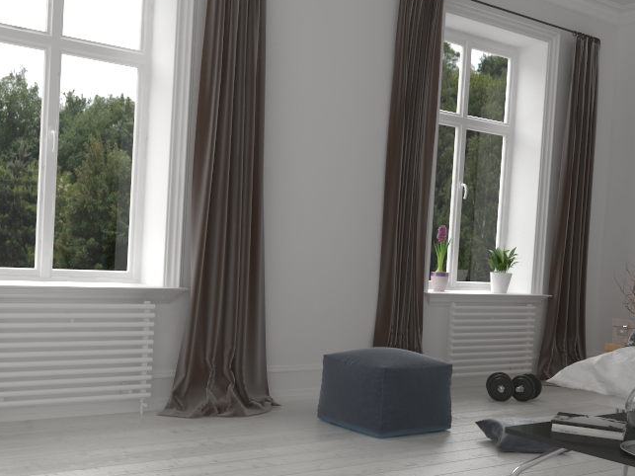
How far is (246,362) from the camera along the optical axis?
16.4ft

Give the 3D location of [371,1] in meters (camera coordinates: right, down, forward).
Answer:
(0.35, -1.50, 5.66)

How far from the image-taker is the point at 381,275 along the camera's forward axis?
18.9ft

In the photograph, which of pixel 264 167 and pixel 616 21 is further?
pixel 616 21

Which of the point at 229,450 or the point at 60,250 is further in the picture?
the point at 60,250

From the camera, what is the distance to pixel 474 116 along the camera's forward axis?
6.78 m

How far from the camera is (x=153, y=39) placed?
5.08m

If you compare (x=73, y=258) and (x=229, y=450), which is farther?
(x=73, y=258)

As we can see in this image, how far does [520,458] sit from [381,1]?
3074 millimetres

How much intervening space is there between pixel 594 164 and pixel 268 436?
4.10 meters

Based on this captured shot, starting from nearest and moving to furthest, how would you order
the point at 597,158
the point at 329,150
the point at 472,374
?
the point at 329,150, the point at 472,374, the point at 597,158

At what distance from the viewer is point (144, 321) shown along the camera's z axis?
15.3 ft

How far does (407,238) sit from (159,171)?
1.76m

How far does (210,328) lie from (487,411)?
5.90ft

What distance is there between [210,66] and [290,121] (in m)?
0.66

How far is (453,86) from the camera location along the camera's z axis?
261 inches

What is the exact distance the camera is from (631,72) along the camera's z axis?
7129mm

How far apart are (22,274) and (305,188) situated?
5.68ft

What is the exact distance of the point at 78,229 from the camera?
4893 mm

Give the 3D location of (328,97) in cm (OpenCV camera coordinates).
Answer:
(7, -87, 547)

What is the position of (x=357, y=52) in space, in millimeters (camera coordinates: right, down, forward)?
(250, -1166, 5597)

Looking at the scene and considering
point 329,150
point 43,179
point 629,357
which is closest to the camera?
point 629,357

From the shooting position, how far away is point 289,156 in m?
5.31
